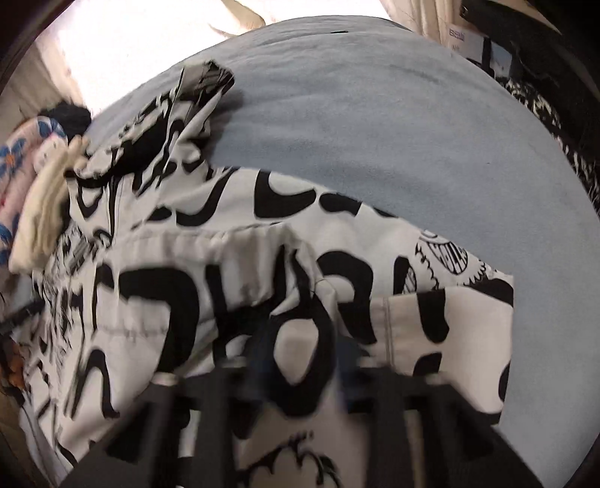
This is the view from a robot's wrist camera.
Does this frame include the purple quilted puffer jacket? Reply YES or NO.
NO
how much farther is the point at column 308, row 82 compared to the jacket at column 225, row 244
0.132 m
